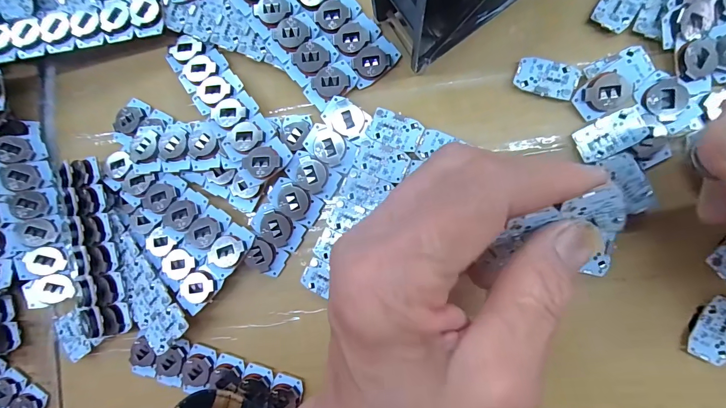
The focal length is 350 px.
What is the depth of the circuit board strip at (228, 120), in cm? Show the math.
Opposite edges: (176, 40), (271, 176)
Actual size ~ 9.6 cm
Size in the image = sqrt((271 - 176)**2 + (176 - 40)**2) = 166 px
Distance = focal length * actual size / size in the image = 350 * 9.6 / 166 = 20.2 cm
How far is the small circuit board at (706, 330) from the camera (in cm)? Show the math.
Opposite edges: (717, 295), (716, 366)
Actual size ~ 3.3 cm
Size in the image = sqrt((717 - 716)**2 + (366 - 295)**2) = 71 px
Distance = focal length * actual size / size in the image = 350 * 3.3 / 71 = 16.3 cm
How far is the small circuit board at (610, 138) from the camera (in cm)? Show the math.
Opposite edges: (578, 152), (643, 119)
Actual size ~ 3.6 cm
Size in the image = sqrt((643 - 578)**2 + (152 - 119)**2) = 73 px
Distance = focal length * actual size / size in the image = 350 * 3.6 / 73 = 17.3 cm
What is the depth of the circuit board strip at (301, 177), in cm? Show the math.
Opposite edges: (335, 97), (262, 273)
Actual size ~ 10.7 cm
Size in the image = sqrt((335 - 262)**2 + (273 - 97)**2) = 191 px
Distance = focal length * actual size / size in the image = 350 * 10.7 / 191 = 19.6 cm
